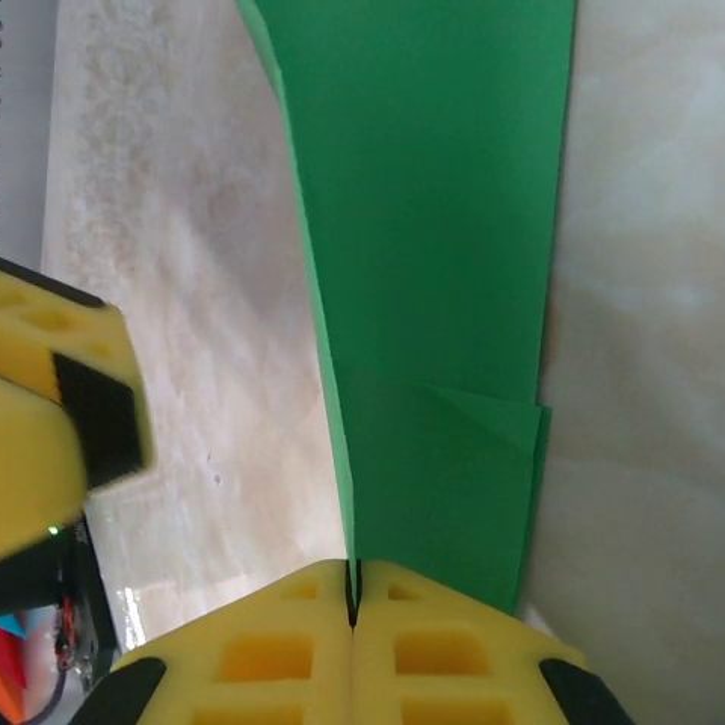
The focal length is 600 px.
Question: Determine the left-right offset of the green sheet at (423,106) from the fingertips. Tell me briefly.
Answer: It's 0.012 m to the right.

Question: What distance is the green sheet at (423,106) from the camera at? Tell me briefly.
Answer: It's about 0.102 m away.

Question: Looking at the wrist camera feed, what's the up/down separation between the green sheet at (423,106) and the gripper's pointing line? Tell me briefly.
Answer: 0.069 m up.

